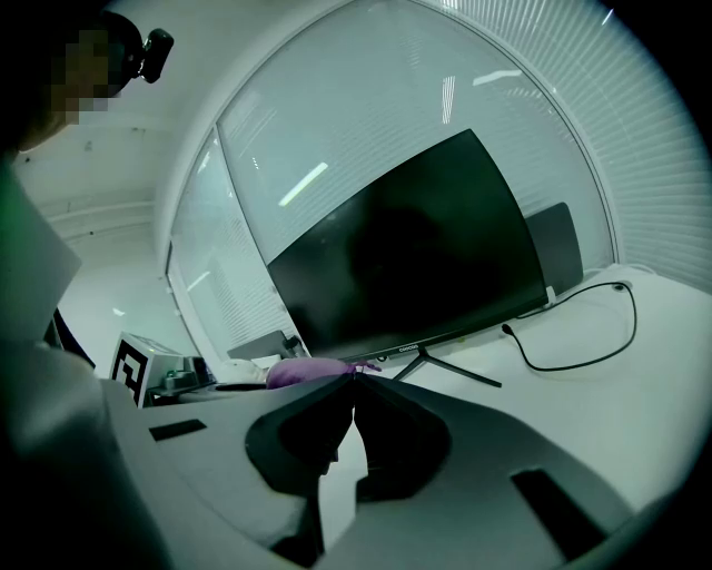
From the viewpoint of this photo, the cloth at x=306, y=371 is 0.139 meters away.
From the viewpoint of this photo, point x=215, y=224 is 0.789 meters away.
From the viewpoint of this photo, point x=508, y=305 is 0.248 meters away.
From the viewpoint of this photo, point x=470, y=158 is 0.220 meters away.
